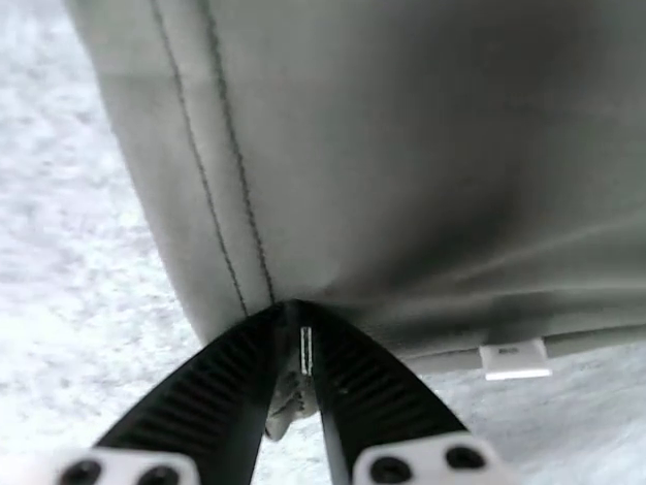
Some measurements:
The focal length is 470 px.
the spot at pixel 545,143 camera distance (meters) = 0.089
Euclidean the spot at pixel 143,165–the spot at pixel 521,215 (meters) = 0.076
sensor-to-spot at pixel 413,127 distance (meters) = 0.083
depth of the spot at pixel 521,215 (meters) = 0.101
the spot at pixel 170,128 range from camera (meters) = 0.077
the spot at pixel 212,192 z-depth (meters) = 0.087
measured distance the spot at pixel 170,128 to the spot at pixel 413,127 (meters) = 0.042
